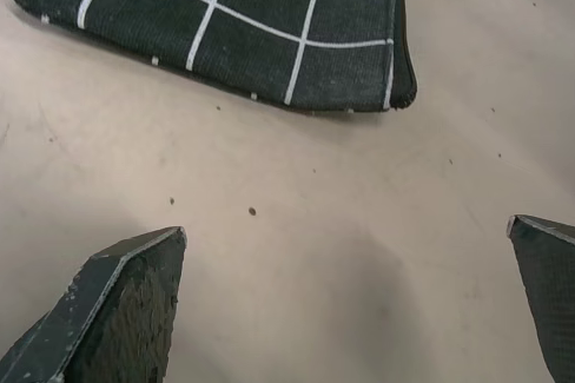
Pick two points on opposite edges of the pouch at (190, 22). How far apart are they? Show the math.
Physical span ≈ 12.0 cm
Edge pixels: (48, 22), (405, 22)
Apparent span = 405 − 48 = 357 px
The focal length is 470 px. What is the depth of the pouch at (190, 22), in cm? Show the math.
Distance = focal length × physical span ÷ apparent span = 470 × 12.0 ÷ 357 = 15.8 cm
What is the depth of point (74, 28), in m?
0.133
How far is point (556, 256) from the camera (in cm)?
8.2
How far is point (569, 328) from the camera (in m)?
0.075
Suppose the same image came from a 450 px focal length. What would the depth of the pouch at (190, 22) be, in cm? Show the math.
Distance = focal length × physical span ÷ apparent span = 450 × 12.0 ÷ 357 = 15.1 cm
